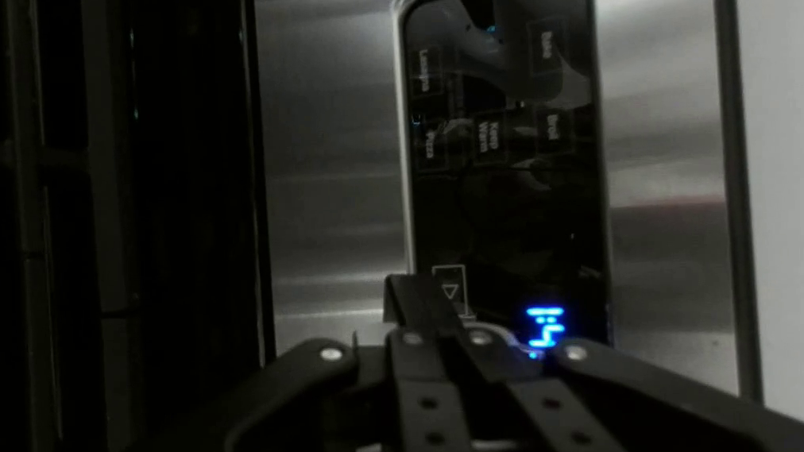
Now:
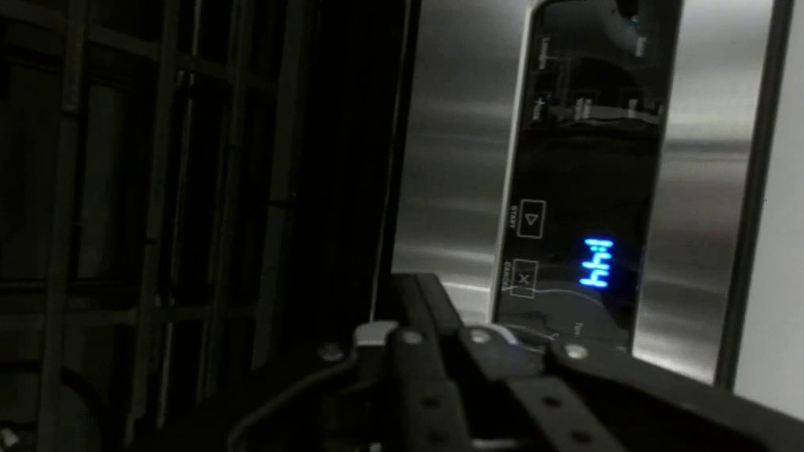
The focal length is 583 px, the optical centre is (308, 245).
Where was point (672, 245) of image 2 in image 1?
[645, 303]
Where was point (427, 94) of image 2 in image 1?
[284, 142]
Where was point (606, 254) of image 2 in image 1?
[557, 326]
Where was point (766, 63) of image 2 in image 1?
[715, 44]
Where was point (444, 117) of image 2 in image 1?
[312, 169]
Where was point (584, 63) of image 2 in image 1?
[478, 75]
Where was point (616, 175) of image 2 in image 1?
[550, 217]
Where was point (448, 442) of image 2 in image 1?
on the gripper
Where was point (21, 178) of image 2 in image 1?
out of view
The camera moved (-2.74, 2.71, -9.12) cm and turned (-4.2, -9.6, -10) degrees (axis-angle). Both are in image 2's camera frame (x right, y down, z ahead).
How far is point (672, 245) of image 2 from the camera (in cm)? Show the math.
In image 1: (645, 303)
Lens distortion: small
Without the rotation = (645, 303) rotated by (4.2, 9.6, 10) degrees = (772, 338)
Parallax in x = 772 - 672 = 100 px
Pixels from centre = 772 - 308 = 464 px
Depth = (focal length * move right - pixels from centre * move ahead) / parallax = (583 * (-2.74) - 464 * (-9.12)) / 100 = (-1597.42 - (-4231.68)) / 100 = 2634.26 / 100 = 26.3 cm
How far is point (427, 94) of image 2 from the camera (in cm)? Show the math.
In image 1: (284, 142)
Lens distortion: small
Without the rotation = (284, 142) rotated by (4.2, 9.6, 10) degrees = (405, 102)
Parallax in x = 405 - 427 = -22 px
Pixels from centre = 405 - 308 = 97 px
Depth = (focal length * move right - pixels from centre * move ahead) / parallax = (583 * (-2.74) - 97 * (-9.12)) / (-22) = (-1597.42 - (-884.64)) / (-22) = -712.78 / (-22) = 32.4 cm
